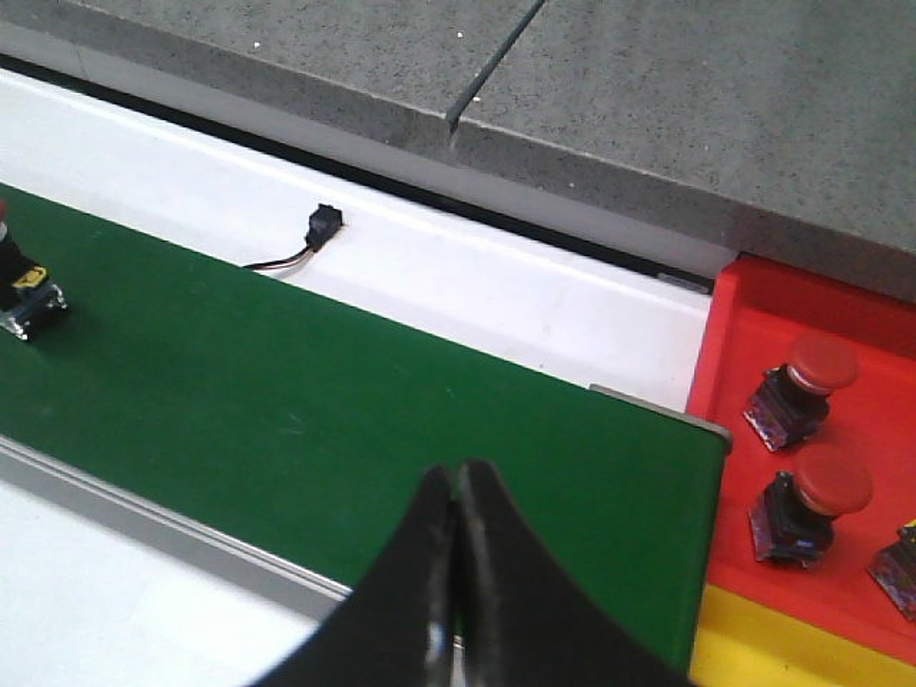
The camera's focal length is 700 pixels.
In the pointing direction, the distance still to close between the jaws and the red button at (832, 478) is 20.2 cm.
The red button at (832, 478) is positioned to the gripper's right.
